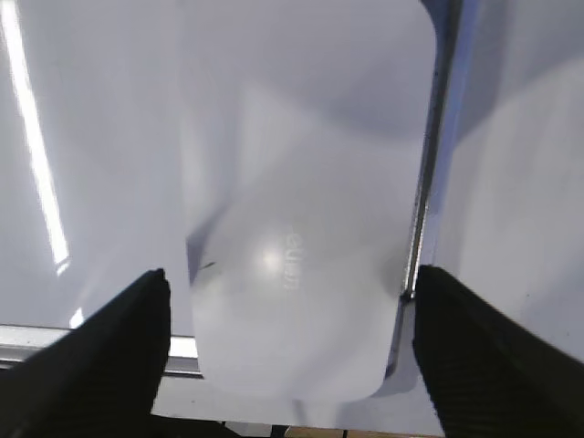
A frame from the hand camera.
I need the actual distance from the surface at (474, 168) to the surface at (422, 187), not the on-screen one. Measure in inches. 0.9 in.
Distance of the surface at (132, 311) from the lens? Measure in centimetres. 9.5 cm.
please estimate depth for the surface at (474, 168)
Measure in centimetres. 15.7 cm.
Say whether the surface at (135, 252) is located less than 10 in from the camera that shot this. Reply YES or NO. YES.
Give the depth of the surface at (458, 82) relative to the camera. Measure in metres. 0.137 m.
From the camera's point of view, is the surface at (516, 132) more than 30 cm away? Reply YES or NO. NO.
